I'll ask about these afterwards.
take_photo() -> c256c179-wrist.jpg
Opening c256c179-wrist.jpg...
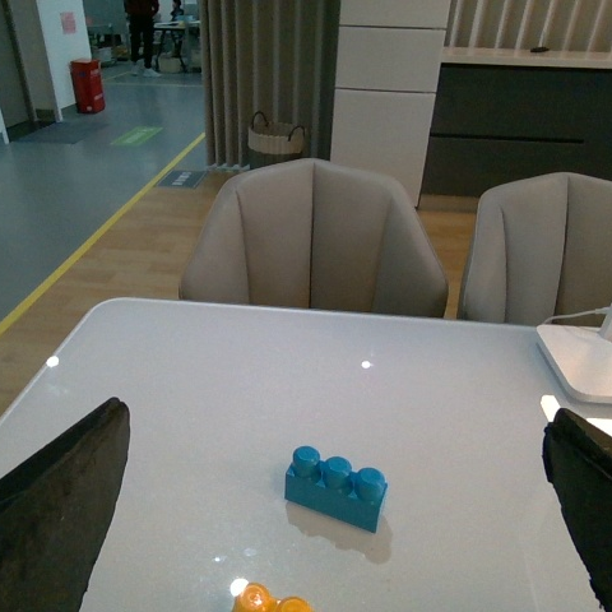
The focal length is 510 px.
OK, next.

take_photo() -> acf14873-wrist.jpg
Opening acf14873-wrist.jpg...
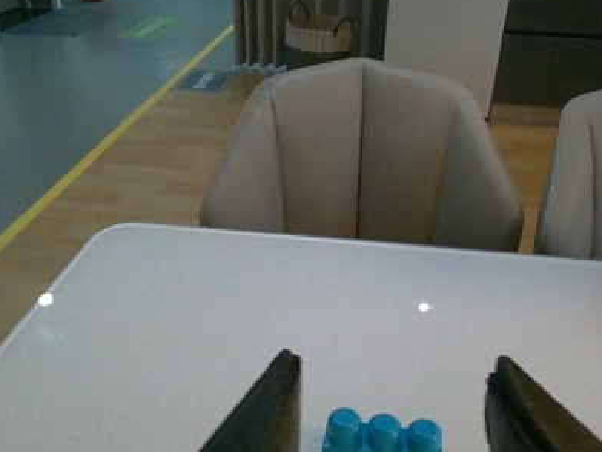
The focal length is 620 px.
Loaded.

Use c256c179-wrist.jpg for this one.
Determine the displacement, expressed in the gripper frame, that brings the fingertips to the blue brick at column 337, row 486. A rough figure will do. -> 4 centimeters to the right, then 30 centimeters down, then 25 centimeters forward
